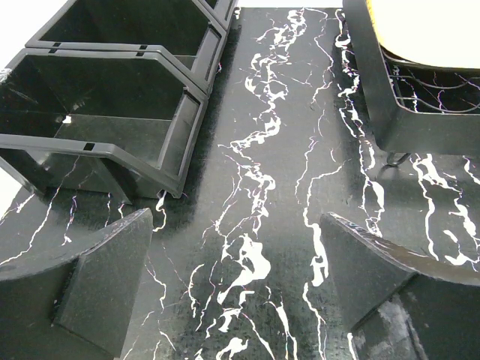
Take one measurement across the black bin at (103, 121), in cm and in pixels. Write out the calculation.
Physical size ≈ 13.0 cm
Edges: (100, 190), (104, 52)
Size in the image = √((104 - 100)² + (190 - 52)²) = 138 px
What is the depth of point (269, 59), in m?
0.384
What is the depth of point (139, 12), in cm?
35.3
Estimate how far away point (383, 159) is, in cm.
28.5
